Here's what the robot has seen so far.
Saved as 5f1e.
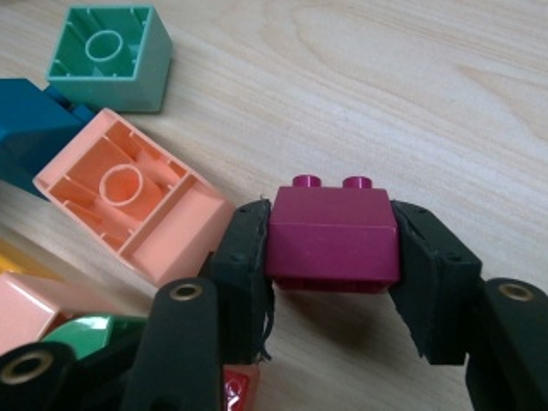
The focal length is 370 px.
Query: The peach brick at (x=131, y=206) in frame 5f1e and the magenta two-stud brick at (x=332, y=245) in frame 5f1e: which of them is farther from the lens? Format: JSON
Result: {"value": "peach brick"}
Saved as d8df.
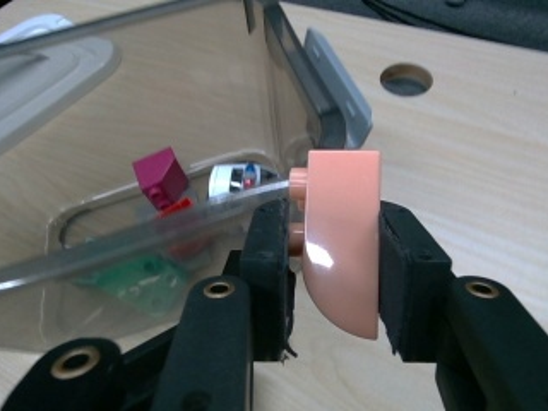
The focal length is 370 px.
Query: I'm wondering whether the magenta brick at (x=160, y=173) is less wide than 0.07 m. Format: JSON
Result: {"value": true}
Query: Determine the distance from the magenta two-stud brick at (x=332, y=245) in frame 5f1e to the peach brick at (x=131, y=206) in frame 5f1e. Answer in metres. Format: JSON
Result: {"value_m": 0.06}
